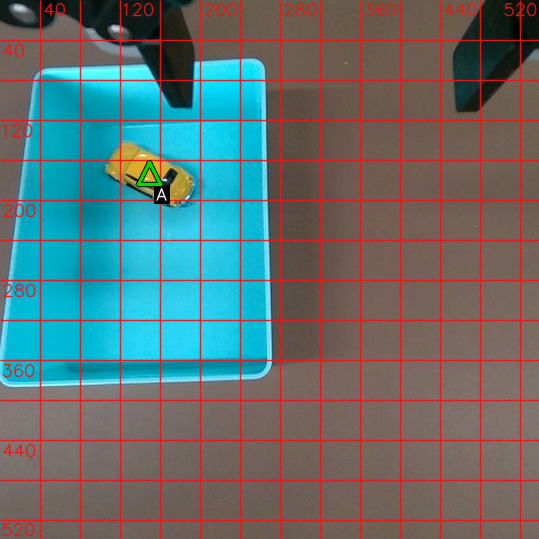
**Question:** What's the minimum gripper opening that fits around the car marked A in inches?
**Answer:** 1.8

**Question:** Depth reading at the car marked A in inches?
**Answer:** 19.5

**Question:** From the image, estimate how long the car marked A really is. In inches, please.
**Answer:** 3.9

